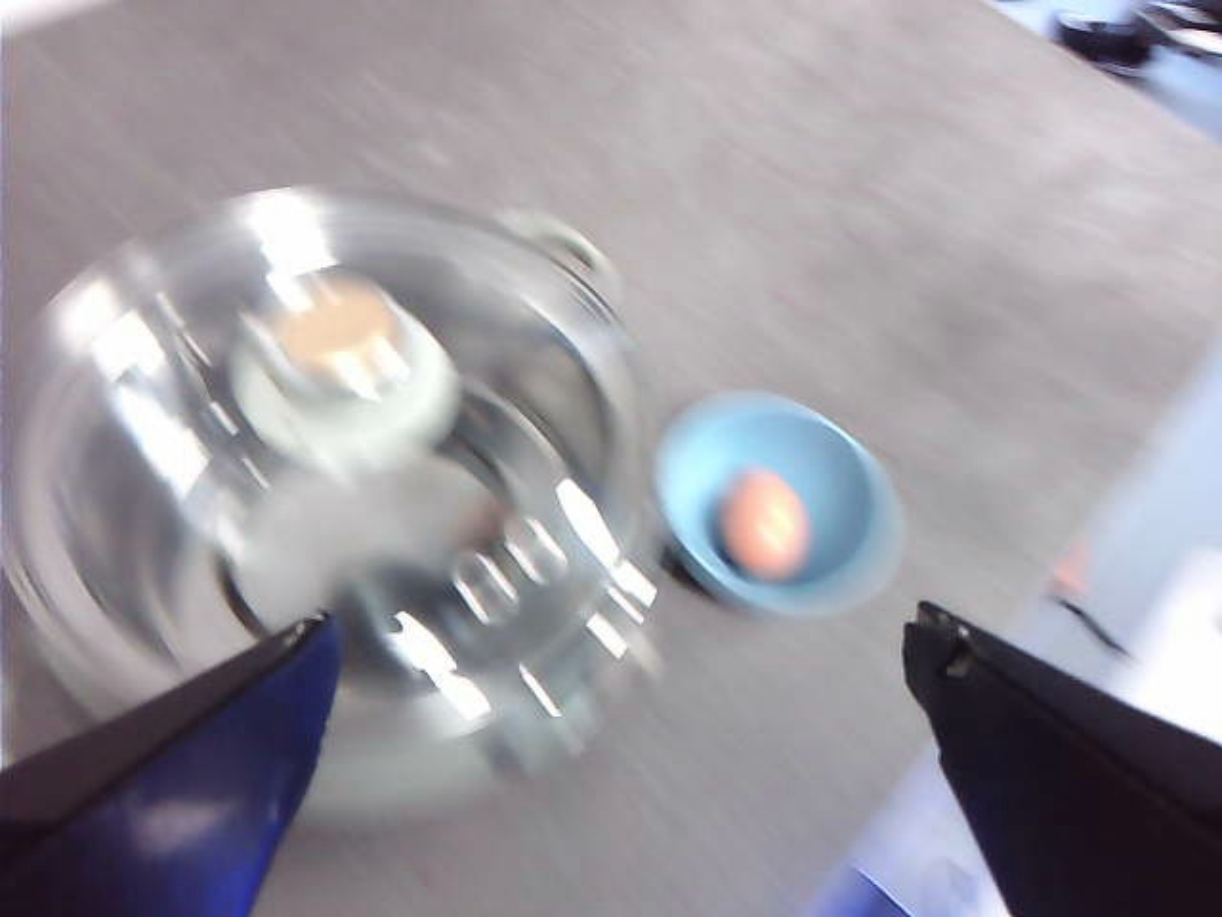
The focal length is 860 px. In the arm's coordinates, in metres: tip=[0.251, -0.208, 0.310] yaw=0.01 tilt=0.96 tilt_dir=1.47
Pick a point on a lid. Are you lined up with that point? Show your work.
Lid: at (346, 461)
Spot straight below the gripper: (526, 902)
Gap right in the image ~ -0.078 m
Gap up in the image ~ 0.117 m
Image right, in the arm's axes = (cos(yaw), sin(yaw)) = (cos(0.01), sin(0.01)) = (1.000, 0.010)
Image up, in the arm's axes = (-sin(yaw), cos(yaw)) = (-0.010, 1.000)
Move = gap right * image right + gap up * image up = -0.078 * (1.000, 0.010) + 0.117 * (-0.010, 1.000) = (-0.079, 0.116) m
Goal = tip + move = (0.251, -0.208) + (-0.079, 0.116) = (0.172, -0.092) m
Length of the move = sqrt((-0.079)**2 + 0.116**2) = 0.140 m
Lined up (within 0.02 m)? 0.140 >= 0.02, so no
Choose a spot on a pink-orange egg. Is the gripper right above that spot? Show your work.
Pink-orange egg: at (764, 522)
Spot straight below the gripper: (526, 902)
Gap right in the image ~ 0.112 m
Gap up in the image ~ 0.173 m
Image right, in the arm's axes = (cos(yaw), sin(yaw)) = (cos(0.01), sin(0.01)) = (1.000, 0.010)
Image up, in the arm's axes = (-sin(yaw), cos(yaw)) = (-0.010, 1.000)
Move = gap right * image right + gap up * image up = 0.112 * (1.000, 0.010) + 0.173 * (-0.010, 1.000) = (0.110, 0.174) m
Goal = tip + move = (0.251, -0.208) + (0.110, 0.174) = (0.361, -0.034) m
Length of the move = sqrt(0.110**2 + 0.174**2) = 0.206 m
Lined up (within 0.02 m)? 0.206 >= 0.02, so no
